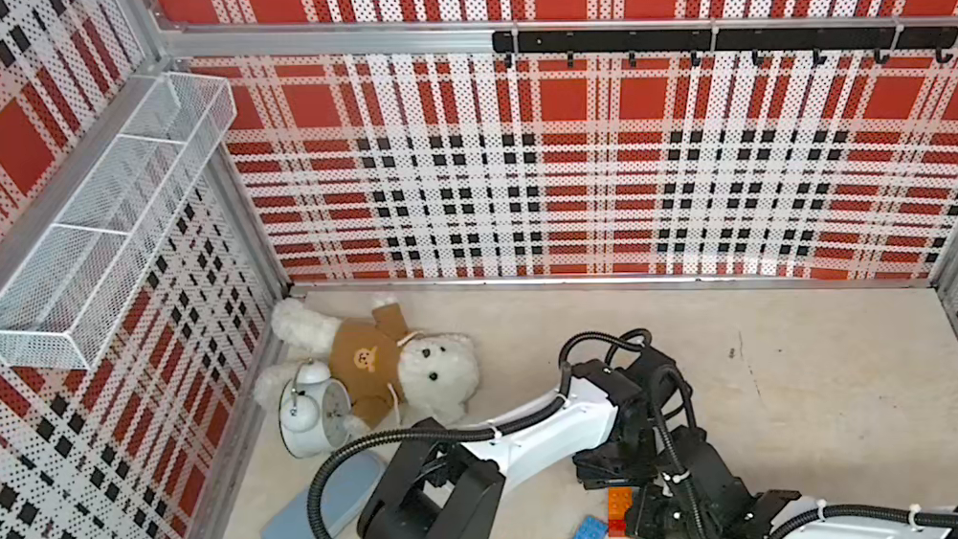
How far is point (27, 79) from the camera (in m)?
0.716
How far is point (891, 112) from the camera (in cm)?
103.4
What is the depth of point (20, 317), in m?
0.664
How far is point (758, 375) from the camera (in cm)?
111.3
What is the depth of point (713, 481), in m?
0.716
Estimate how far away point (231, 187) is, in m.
1.079
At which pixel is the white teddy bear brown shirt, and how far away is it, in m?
(390, 373), 1.027 m
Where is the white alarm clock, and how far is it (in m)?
(314, 415), 0.927 m
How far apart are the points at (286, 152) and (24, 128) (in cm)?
37.3
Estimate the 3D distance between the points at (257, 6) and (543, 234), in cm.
53.1
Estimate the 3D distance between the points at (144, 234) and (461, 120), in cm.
47.0
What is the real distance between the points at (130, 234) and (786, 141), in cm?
87.4
